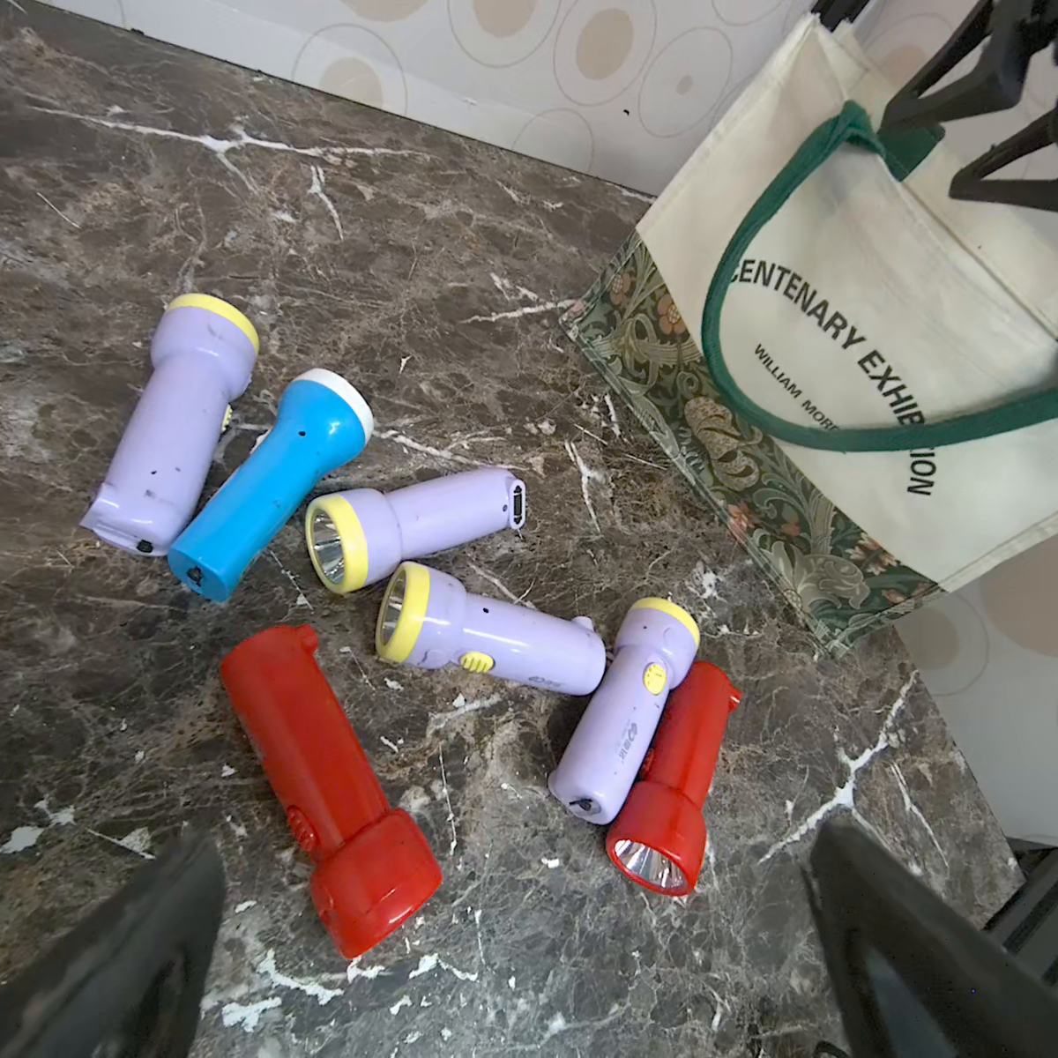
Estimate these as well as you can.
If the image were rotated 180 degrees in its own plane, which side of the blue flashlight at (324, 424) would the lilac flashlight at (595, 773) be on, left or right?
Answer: Left
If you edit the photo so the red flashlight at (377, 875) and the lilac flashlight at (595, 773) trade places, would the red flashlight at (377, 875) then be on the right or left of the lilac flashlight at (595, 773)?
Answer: Right
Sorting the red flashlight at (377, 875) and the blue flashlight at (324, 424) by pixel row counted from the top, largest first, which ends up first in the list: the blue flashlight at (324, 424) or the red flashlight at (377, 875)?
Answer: The red flashlight
